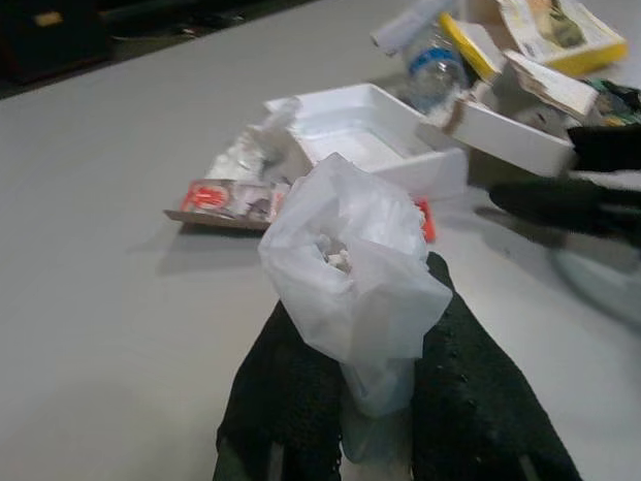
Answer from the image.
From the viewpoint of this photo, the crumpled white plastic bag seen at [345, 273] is 66 mm away.
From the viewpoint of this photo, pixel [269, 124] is 295 mm away.
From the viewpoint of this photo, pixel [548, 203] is 211 mm away.
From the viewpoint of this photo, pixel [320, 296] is 63 mm away.
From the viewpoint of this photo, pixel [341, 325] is 62 mm away.
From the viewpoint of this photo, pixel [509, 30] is 360 mm away.
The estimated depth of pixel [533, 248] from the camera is 227 mm.
